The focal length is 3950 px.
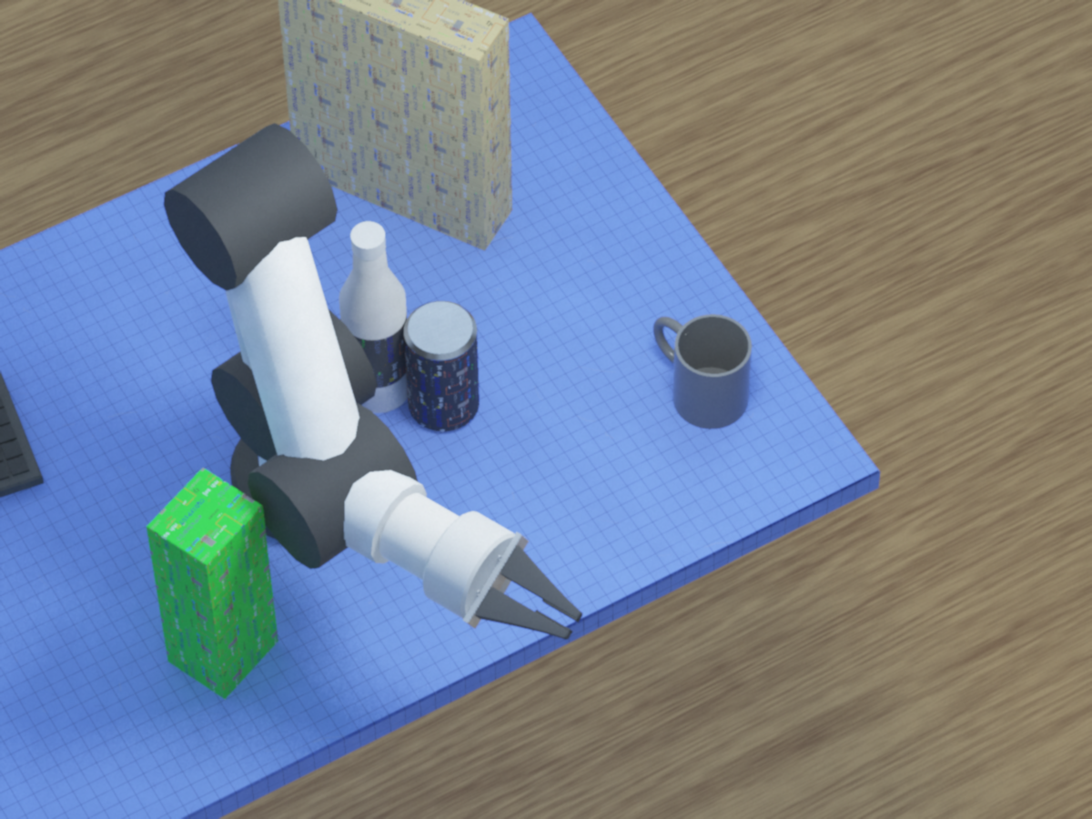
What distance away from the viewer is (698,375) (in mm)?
3566

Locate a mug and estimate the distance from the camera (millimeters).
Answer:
(708, 369), 3665 millimeters

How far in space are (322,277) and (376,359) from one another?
18.7 cm

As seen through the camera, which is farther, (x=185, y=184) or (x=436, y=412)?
(x=436, y=412)

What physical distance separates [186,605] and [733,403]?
0.558m

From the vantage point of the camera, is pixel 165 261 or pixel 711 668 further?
pixel 711 668

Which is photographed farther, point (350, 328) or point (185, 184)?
point (350, 328)

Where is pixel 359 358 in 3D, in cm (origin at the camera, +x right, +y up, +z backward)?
(-16.2, 4.5, -344.0)

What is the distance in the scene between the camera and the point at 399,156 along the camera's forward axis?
3697 millimetres

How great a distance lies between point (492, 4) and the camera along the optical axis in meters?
5.039

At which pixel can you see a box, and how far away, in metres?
(406,106), 3.630 metres

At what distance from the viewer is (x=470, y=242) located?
147.60 inches

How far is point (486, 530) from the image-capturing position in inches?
128.70

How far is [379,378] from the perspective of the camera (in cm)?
359.8

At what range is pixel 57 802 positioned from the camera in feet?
11.194

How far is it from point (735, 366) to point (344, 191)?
1.410ft

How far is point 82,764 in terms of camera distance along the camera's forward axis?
11.262ft

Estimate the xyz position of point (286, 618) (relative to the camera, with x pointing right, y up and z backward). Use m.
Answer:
(-0.231, -0.186, -3.517)

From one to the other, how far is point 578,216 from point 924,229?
1141mm
